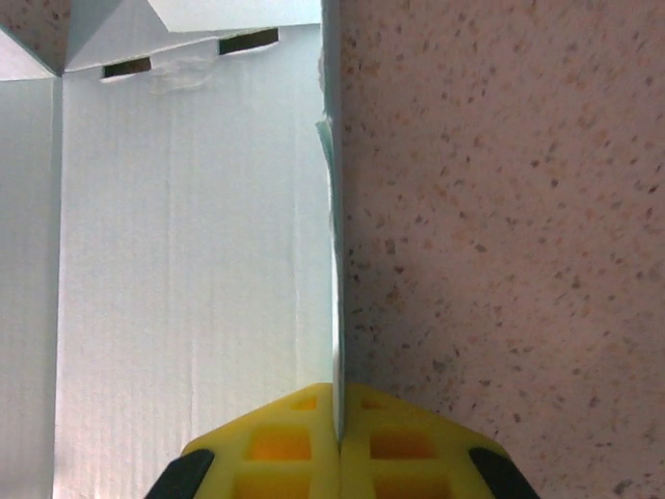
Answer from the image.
Work out how far the surface at (531, 347) is from the camera's viewpoint. In meters, please. Number only. Answer: 0.124
If I'm looking through this camera, how far away is the surface at (133, 293)? In meters, please. Number only. Answer: 0.131
What's the camera's distance to the surface at (103, 85)? In meters, please. Number only. Answer: 0.138
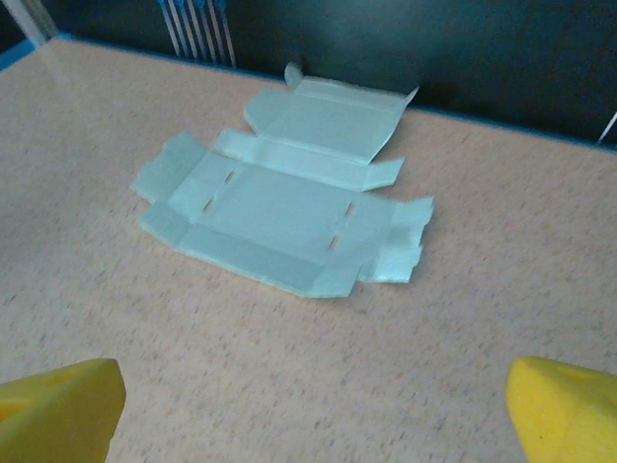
Work out how far the surface at (359, 10) is from the camera's viewpoint. In meters, please. Number only. Answer: 0.456
If I'm looking through this camera, how far away is the surface at (182, 222)? In meters, please. Number only. Answer: 0.402
What's the camera's distance to the surface at (116, 66)? In meters, please. Number only. Answer: 0.620
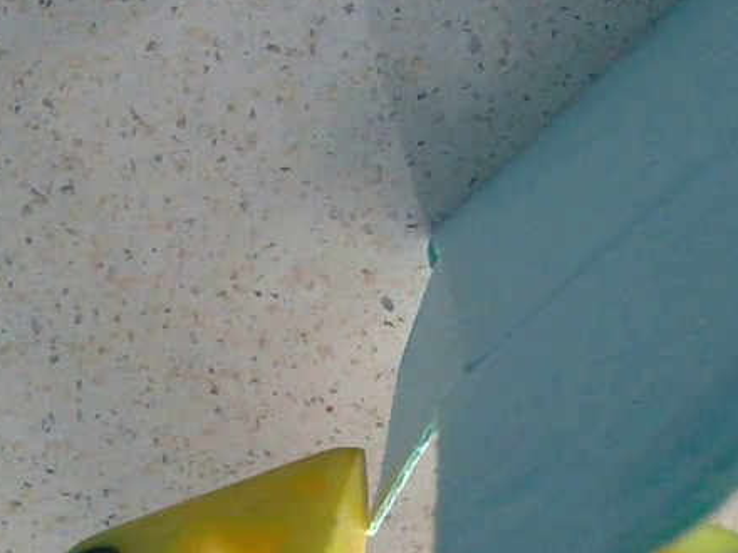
Work out how far the surface at (262, 77) is from the camera's viewpoint. In meters, please. Number only. Answer: 0.197
If I'm looking through this camera, how far away is the surface at (220, 79)? In meters, please. Number only. Answer: 0.198
What's the camera's distance to the surface at (478, 181)? In meters, please. Number only. Answer: 0.203
